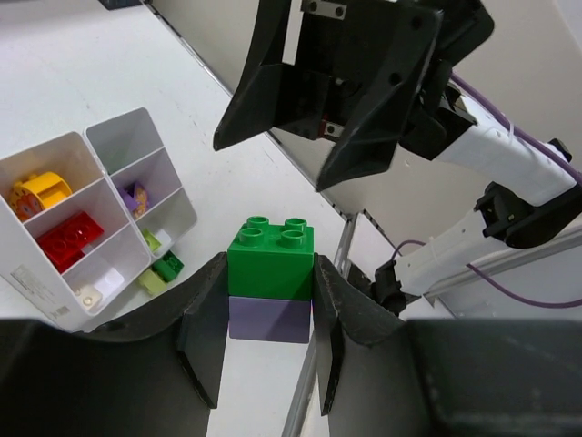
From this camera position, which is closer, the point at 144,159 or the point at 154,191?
the point at 144,159

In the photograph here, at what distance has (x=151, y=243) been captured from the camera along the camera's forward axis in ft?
1.550

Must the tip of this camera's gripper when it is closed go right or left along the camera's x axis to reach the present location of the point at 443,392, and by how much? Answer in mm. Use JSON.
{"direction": "right", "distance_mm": 21}

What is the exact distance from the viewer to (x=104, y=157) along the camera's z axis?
448 mm

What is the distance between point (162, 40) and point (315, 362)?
693 millimetres

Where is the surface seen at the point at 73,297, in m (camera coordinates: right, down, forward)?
(-0.193, 0.069, 0.324)

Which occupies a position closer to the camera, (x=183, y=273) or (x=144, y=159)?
(x=144, y=159)

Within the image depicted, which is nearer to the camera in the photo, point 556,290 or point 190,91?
point 190,91

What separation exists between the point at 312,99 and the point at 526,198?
33.2 cm

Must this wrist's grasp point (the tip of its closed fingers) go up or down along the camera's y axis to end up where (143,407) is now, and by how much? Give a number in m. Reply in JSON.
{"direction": "down", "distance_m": 0.017}

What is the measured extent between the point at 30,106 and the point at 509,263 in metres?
0.987

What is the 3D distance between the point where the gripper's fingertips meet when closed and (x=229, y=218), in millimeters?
489

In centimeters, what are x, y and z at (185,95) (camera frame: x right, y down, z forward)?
(-19.3, -24.9, 70.0)

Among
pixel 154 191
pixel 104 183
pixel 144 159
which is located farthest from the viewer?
pixel 154 191

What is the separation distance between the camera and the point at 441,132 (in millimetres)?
325

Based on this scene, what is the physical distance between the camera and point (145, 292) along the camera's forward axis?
460 millimetres

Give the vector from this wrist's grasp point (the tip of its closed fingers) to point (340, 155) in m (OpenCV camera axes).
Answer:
(0.036, -0.053, 0.045)

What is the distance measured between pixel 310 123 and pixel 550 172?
1.033ft

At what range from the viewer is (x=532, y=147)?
39.5 cm

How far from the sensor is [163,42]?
2.381 ft

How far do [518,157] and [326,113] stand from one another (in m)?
0.256

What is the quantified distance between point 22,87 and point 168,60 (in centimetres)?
30.4

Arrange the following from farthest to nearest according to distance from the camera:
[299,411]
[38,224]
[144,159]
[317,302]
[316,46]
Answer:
[299,411] → [144,159] → [38,224] → [316,46] → [317,302]

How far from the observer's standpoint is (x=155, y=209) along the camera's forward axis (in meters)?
0.434

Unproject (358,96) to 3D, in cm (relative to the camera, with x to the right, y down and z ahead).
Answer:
(5.2, -8.8, 24.9)

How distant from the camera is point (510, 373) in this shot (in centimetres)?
3.1

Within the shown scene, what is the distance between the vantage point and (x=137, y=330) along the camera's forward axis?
2.78 inches
